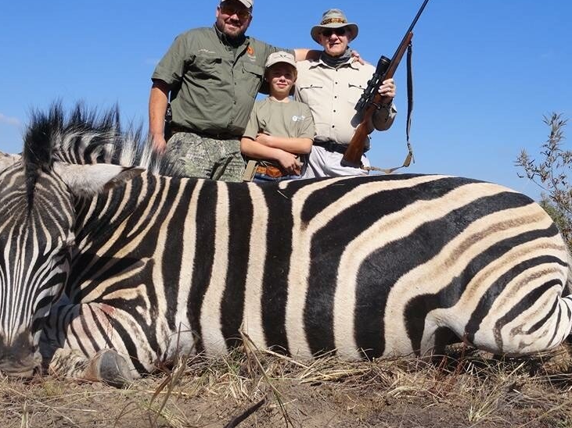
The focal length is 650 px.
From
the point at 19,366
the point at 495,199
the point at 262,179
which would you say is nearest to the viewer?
the point at 19,366

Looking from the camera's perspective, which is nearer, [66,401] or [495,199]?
[66,401]

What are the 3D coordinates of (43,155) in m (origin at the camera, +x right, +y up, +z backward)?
(-1.34, 0.32, -3.59)

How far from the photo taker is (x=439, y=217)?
3861 mm

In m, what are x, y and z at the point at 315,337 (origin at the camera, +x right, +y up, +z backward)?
(0.17, -0.72, -3.80)

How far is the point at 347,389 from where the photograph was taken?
140 inches

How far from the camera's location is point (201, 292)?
3.84 m

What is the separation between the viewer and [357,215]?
394cm

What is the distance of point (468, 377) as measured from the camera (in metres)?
3.77

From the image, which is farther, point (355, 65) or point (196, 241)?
point (355, 65)

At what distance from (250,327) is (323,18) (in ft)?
11.3

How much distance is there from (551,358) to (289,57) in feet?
11.0

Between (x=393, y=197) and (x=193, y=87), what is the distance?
2753 mm

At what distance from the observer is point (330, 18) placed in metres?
6.03

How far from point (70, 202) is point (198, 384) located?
1.22m

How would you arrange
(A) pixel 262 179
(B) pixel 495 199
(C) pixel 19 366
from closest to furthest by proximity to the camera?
(C) pixel 19 366, (B) pixel 495 199, (A) pixel 262 179

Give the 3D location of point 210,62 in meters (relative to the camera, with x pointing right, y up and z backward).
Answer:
(-0.70, 1.40, -5.97)

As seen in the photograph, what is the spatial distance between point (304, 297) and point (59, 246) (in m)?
1.39

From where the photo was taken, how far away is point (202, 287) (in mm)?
3852

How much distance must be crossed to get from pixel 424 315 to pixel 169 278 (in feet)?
4.94

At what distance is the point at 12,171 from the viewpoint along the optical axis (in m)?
3.58

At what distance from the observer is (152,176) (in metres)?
4.34

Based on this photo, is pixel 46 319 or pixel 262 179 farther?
pixel 262 179
